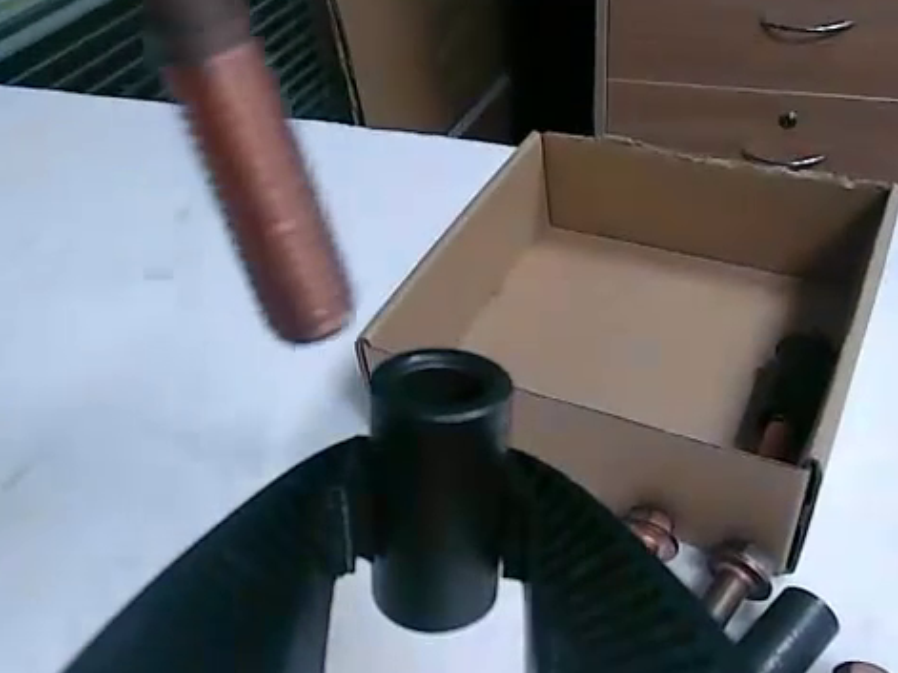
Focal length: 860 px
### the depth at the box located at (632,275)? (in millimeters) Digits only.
384

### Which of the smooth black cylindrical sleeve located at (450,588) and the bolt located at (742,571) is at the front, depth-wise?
smooth black cylindrical sleeve

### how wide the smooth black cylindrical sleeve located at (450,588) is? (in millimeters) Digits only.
20

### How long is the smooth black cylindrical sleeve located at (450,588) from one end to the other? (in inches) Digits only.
1.7

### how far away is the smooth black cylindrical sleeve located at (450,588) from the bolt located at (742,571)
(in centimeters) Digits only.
15.9

